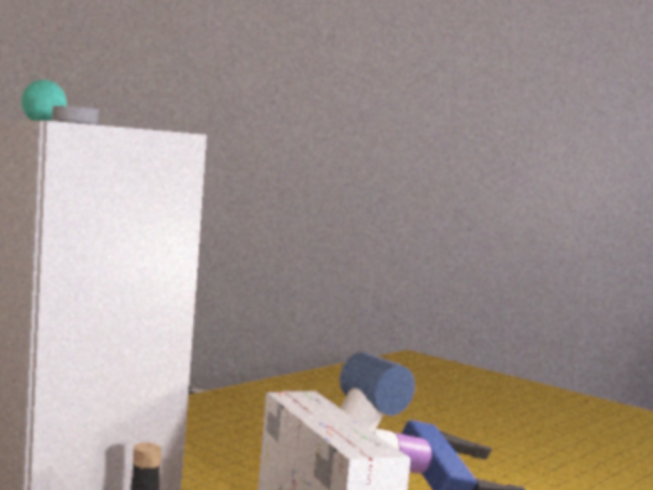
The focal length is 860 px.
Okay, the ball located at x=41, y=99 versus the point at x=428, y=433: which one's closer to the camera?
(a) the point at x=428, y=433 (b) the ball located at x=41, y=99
b
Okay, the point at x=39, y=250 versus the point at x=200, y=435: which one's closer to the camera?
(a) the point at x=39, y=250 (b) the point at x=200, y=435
a
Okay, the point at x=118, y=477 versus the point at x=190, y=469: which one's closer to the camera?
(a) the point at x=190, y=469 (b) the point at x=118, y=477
b
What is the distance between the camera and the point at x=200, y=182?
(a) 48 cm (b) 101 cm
b
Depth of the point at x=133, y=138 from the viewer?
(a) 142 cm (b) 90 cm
b
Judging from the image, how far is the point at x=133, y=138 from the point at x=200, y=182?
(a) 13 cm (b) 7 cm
a
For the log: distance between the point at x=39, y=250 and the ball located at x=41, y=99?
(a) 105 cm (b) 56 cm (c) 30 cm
c
